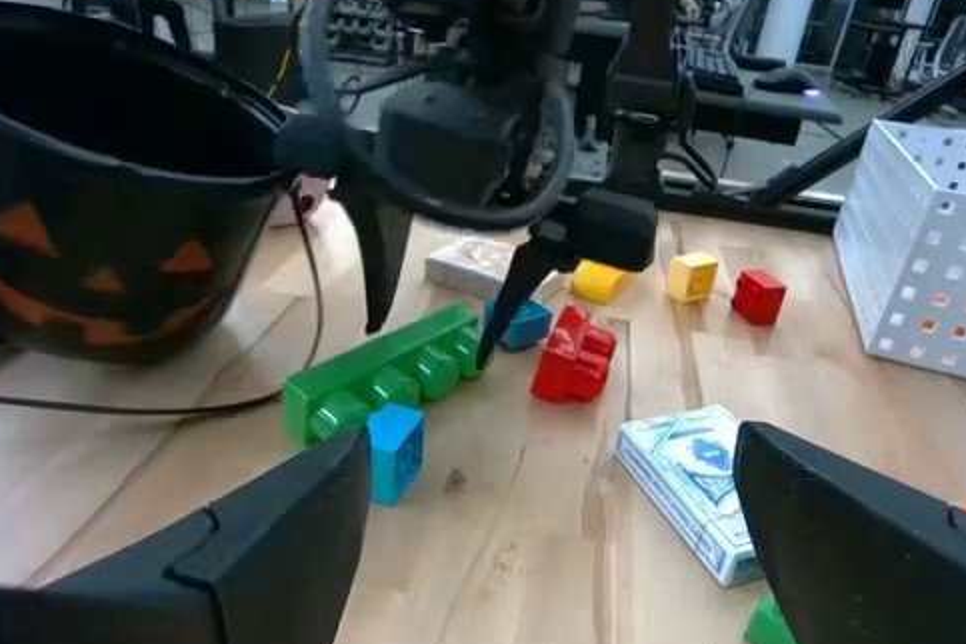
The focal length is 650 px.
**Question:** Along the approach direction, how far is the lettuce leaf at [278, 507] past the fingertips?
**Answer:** No lettuce leaf visible

